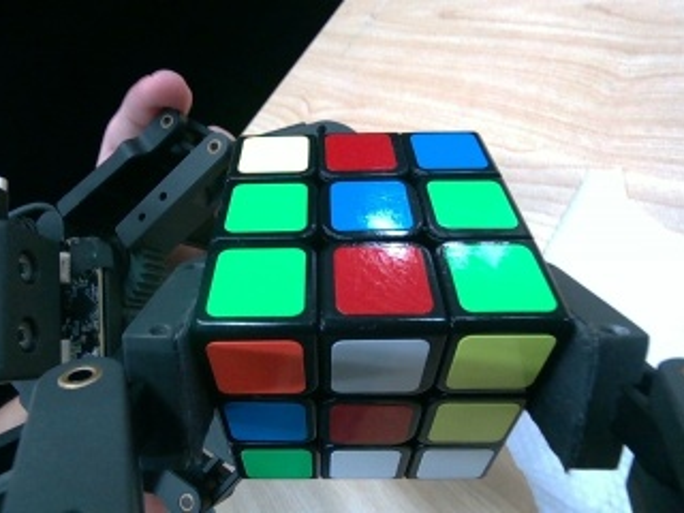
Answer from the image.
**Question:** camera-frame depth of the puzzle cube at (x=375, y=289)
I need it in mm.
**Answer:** 72 mm

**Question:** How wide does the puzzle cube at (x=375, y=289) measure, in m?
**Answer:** 0.056 m

